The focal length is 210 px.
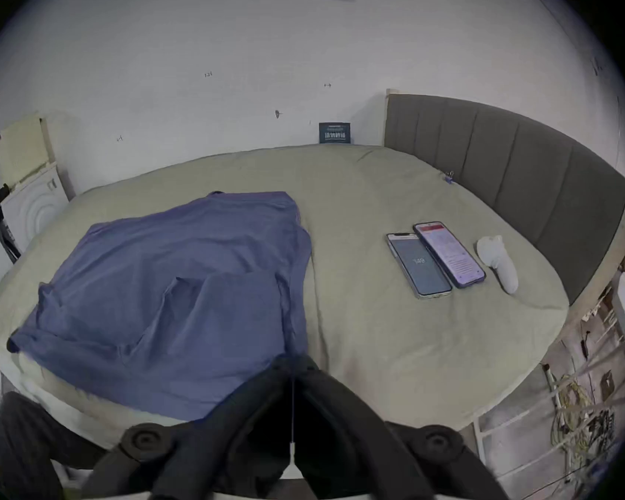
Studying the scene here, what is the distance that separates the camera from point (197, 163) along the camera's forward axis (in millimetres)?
885

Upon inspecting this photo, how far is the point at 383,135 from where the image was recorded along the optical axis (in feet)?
3.595

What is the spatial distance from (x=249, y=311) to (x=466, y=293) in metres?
0.316

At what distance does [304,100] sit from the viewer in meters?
0.940

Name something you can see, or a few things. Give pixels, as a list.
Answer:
- gray headboard (517, 164)

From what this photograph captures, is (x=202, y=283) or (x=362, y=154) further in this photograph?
(x=362, y=154)

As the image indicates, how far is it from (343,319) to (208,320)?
159 mm

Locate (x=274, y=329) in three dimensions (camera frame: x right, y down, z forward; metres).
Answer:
(-0.039, 0.084, 0.210)

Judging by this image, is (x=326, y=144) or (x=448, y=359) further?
(x=326, y=144)

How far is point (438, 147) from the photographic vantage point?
61.3 cm

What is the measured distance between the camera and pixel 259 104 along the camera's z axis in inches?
35.91

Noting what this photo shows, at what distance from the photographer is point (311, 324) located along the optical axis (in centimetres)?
24.0

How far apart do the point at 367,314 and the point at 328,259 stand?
11.0 centimetres

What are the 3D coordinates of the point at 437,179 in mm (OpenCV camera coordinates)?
(391, -224, 567)

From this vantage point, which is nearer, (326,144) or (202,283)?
(202,283)

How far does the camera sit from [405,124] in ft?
2.611

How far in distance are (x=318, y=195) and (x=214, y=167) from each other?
533mm

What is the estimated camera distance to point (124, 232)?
35.7cm
